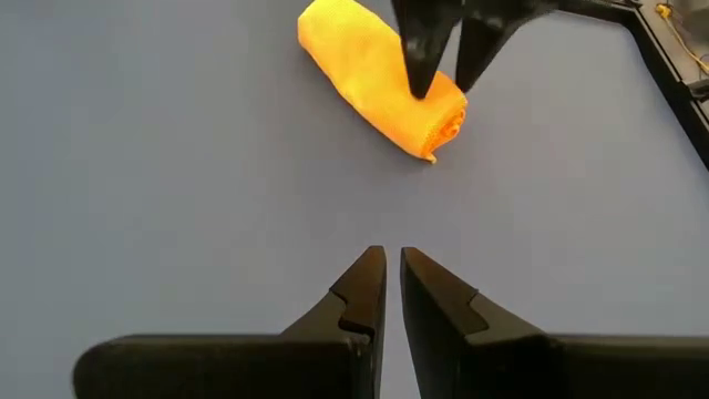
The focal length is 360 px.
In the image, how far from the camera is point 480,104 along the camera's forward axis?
1.219 feet

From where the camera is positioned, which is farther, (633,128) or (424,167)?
(633,128)

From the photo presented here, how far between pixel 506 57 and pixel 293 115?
0.281m

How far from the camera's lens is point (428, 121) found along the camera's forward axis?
10.22 inches

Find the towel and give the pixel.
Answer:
(382,82)

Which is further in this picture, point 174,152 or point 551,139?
point 551,139

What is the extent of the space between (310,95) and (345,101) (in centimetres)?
3.1

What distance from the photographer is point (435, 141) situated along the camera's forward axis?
0.280 meters

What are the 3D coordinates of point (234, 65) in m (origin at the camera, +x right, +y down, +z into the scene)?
(-0.107, -0.119, 0.314)

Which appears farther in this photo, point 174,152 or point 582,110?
point 582,110

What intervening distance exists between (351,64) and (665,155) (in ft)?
1.279

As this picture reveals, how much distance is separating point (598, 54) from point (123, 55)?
55.9cm

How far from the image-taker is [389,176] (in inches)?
11.79

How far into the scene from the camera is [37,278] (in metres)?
0.207

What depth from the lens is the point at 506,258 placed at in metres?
0.289

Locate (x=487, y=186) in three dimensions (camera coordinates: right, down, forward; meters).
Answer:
(0.118, -0.013, 0.321)

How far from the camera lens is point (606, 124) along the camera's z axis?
412mm

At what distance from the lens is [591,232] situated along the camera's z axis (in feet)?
1.070
